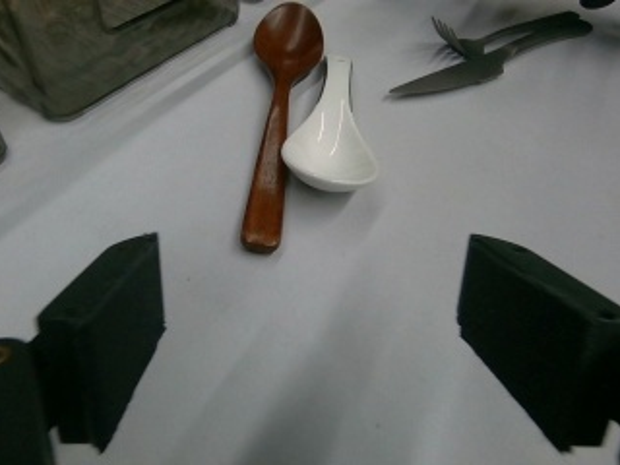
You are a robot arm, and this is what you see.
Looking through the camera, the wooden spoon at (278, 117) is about 20 cm away.
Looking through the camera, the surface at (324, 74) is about 23 cm away.
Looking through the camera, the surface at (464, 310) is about 10 cm away.
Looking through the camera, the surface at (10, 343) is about 6 cm away.
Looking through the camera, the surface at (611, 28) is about 37 cm away.
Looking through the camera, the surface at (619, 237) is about 21 cm away.
